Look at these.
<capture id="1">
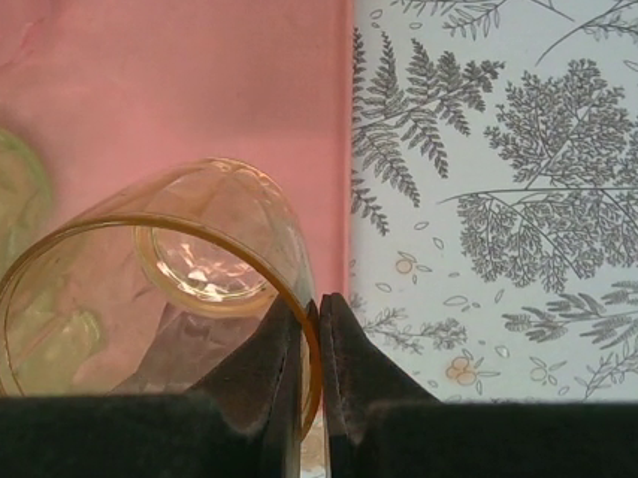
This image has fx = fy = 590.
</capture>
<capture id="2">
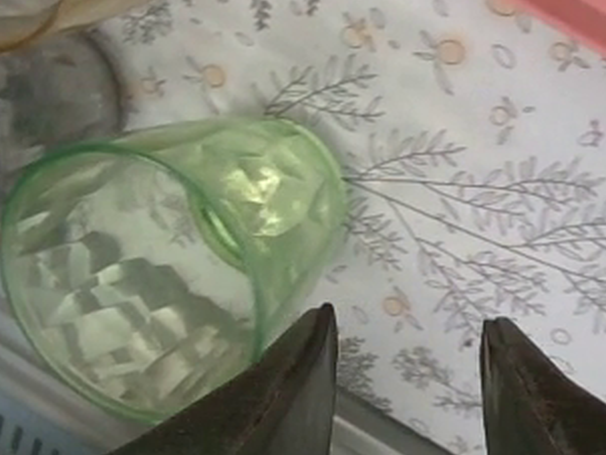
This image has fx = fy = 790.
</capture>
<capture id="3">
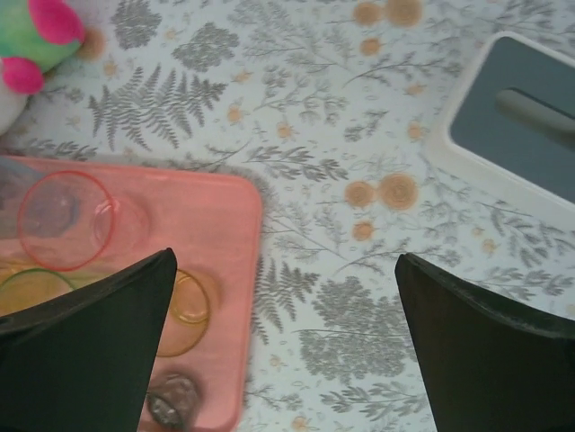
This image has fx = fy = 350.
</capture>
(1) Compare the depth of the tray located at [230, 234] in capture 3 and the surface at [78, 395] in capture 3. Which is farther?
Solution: the tray located at [230, 234] in capture 3
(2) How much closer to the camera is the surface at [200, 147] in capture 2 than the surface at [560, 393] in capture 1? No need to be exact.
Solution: 81 millimeters
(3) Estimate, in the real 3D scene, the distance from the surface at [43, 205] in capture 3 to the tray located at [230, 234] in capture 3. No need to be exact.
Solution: 211 millimeters
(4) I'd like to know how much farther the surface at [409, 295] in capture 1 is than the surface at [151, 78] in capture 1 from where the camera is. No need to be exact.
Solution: 40 millimeters
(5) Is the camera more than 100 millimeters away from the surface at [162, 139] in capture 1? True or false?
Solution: true
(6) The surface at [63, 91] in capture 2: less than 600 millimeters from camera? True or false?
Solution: true
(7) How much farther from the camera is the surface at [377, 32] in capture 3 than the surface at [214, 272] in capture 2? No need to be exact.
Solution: 89 millimeters
